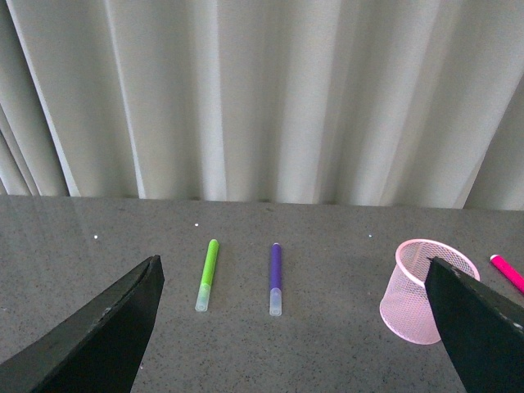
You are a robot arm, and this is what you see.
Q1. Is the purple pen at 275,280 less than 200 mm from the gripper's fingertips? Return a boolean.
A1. False

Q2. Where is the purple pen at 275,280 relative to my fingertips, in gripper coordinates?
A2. 11 mm to the right, 262 mm down and 271 mm forward

